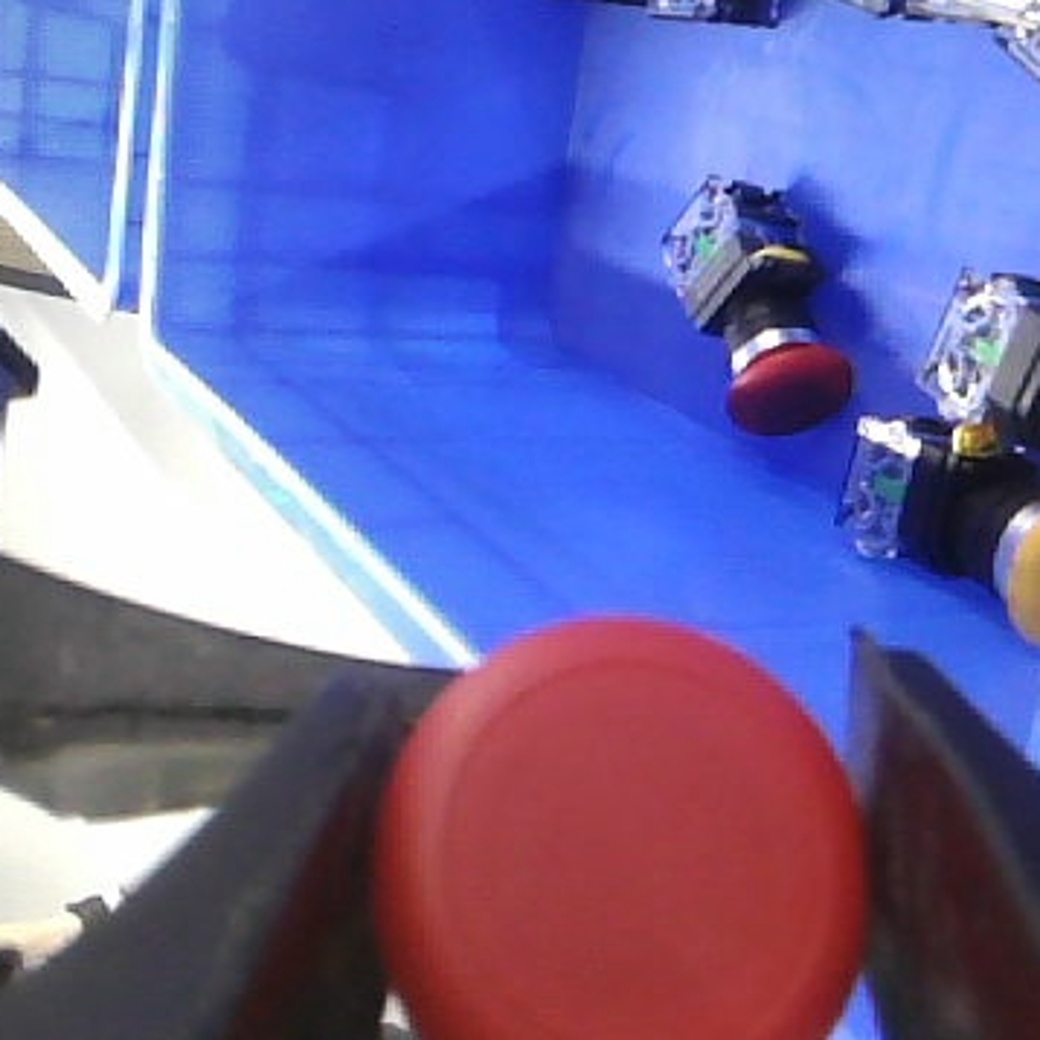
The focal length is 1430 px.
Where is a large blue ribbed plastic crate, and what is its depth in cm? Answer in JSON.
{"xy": [422, 167], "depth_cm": 54.3}
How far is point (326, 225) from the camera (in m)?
0.53
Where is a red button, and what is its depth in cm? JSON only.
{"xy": [623, 849], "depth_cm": 9.6}
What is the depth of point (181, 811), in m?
0.17
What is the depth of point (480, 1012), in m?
0.09
